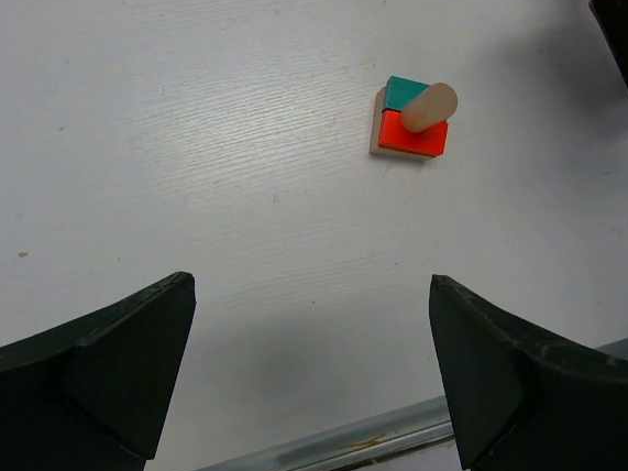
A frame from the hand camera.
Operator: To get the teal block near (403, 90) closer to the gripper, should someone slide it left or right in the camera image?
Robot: left
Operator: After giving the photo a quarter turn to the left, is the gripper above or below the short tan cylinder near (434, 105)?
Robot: below
